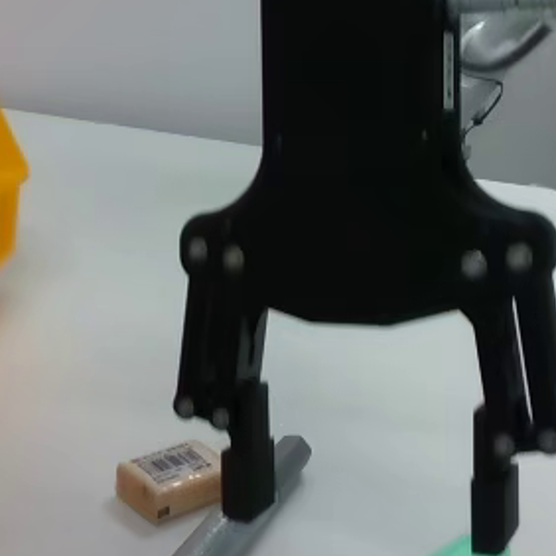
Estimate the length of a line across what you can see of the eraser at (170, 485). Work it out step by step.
Actual size ≈ 2.2 cm
Edge pixels: (160, 450), (179, 512)
Apparent size = √((179 − 160)² + (512 − 450)²) = 65 px
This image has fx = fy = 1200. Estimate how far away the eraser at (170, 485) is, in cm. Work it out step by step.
Depth = focal length × actual size ÷ apparent size = 1200 × 2.2 ÷ 65 = 40.6 cm
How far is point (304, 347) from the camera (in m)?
0.513
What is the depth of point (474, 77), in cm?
197.3
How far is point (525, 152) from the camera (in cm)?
233.8
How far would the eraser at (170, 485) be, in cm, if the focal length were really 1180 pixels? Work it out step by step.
Depth = focal length × actual size ÷ apparent size = 1180 × 2.2 ÷ 65 = 39.9 cm
